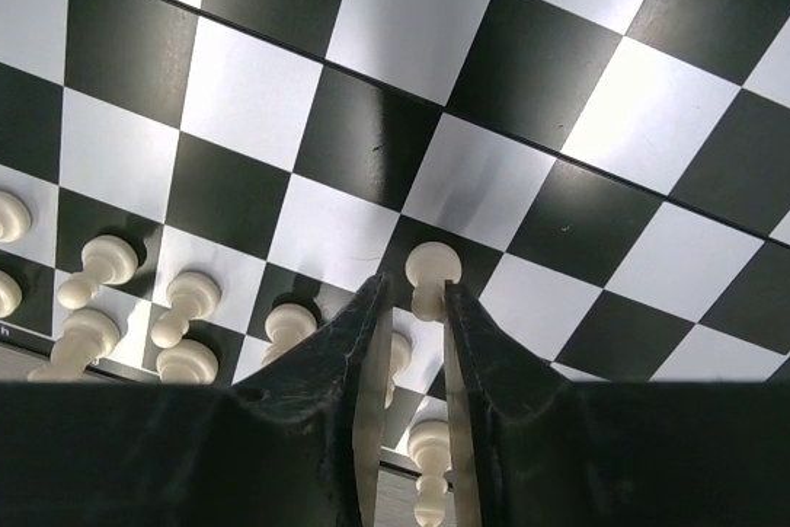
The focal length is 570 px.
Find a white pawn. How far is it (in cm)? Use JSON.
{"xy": [111, 261], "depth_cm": 16.7}
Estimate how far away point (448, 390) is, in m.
0.147
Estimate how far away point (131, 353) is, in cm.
19.4
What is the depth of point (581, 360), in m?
0.180
